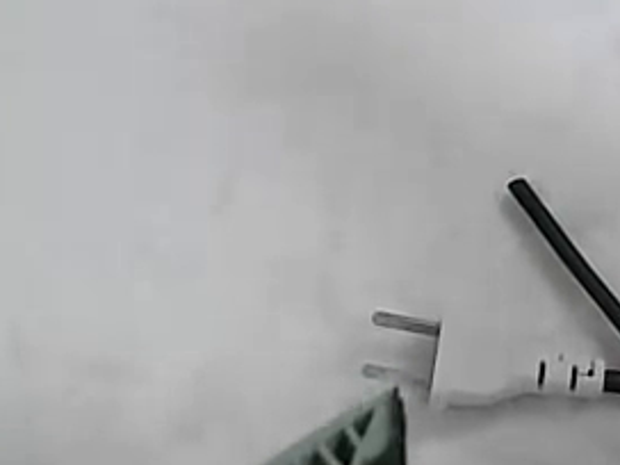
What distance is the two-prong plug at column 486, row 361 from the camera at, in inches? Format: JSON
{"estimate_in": 8.9}
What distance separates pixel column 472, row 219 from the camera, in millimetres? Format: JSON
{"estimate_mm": 253}
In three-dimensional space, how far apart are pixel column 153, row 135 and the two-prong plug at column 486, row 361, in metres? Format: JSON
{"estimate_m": 0.109}
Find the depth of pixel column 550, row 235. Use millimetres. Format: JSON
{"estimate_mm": 243}
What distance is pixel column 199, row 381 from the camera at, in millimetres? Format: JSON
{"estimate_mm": 246}
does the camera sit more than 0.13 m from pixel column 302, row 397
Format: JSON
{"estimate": true}
